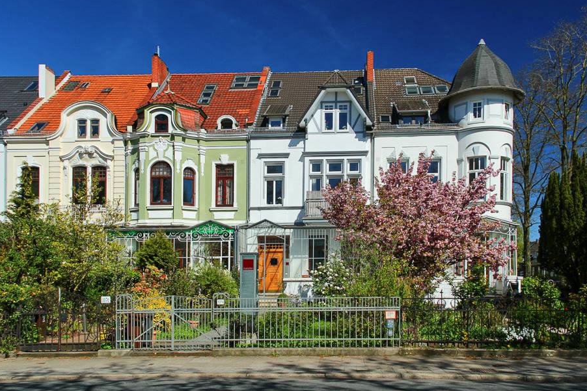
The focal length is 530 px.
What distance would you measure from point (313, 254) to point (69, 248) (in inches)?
437

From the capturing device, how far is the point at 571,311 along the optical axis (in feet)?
44.8

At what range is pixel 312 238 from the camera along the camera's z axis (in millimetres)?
25001

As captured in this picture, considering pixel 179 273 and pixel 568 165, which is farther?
pixel 568 165

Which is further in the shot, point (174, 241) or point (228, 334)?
point (174, 241)

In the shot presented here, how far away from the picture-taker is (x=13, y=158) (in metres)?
26.8

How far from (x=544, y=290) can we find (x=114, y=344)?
12.7 meters

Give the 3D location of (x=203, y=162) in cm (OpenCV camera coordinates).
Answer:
(-453, -167, 2656)

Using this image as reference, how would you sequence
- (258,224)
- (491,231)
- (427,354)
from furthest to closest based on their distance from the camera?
(258,224), (491,231), (427,354)

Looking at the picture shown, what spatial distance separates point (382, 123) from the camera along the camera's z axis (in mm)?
26077

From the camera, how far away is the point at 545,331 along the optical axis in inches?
541

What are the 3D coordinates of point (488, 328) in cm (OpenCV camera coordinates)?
(515, 352, 1397)

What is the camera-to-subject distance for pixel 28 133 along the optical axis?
26.8 m

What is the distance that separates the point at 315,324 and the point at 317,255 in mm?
10908

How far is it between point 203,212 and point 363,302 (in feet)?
46.1

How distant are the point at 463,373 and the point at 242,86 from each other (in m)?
22.6

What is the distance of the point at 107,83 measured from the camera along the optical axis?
30986 millimetres

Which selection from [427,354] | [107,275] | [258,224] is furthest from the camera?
[258,224]

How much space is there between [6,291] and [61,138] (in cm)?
1453

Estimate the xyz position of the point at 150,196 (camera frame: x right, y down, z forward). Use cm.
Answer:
(-693, 6, 2560)

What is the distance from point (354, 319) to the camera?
1404cm

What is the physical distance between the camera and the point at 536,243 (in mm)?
69159
